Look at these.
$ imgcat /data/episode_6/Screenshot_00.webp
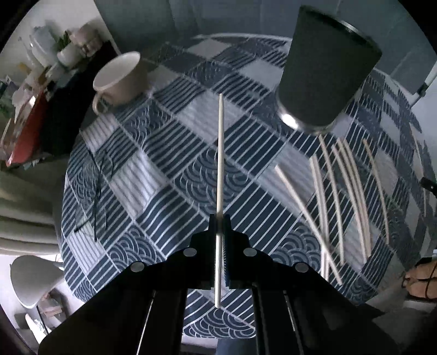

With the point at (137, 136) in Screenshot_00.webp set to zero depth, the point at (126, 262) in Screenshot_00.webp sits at -5.5 centimeters.
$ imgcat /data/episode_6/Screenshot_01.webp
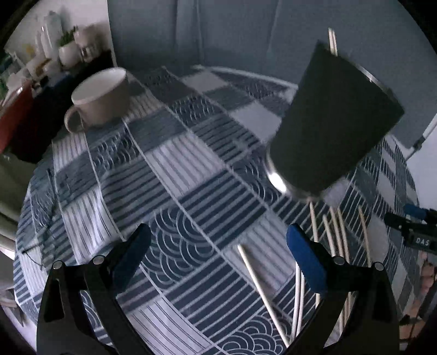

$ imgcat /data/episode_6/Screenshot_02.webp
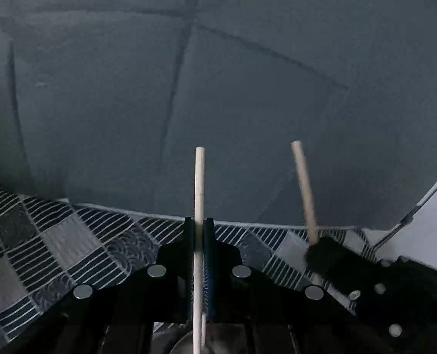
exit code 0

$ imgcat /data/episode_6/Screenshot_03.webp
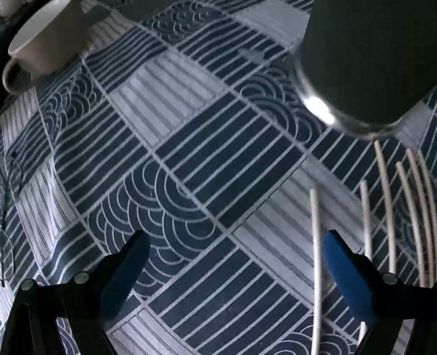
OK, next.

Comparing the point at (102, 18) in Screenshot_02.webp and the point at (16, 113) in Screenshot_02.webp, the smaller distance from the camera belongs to the point at (102, 18) in Screenshot_02.webp.
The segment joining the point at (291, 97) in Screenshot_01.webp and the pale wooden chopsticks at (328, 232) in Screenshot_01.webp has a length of 29.6 centimeters.
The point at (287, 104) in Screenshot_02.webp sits 26.8 centimeters from the camera.
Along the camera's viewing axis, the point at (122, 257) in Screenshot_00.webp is 19.1 centimeters out.
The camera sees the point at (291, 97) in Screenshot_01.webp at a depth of 32.5 centimeters.
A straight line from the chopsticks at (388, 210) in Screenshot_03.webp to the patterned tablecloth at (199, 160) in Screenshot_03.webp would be 14.5 centimeters long.
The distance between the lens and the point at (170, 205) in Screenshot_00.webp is 20.7 centimeters.
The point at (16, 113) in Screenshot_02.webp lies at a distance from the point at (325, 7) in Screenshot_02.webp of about 38.8 centimeters.
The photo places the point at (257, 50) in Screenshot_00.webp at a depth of 30.1 centimeters.
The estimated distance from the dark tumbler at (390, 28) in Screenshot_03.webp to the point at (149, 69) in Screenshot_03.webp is 18.3 centimeters.
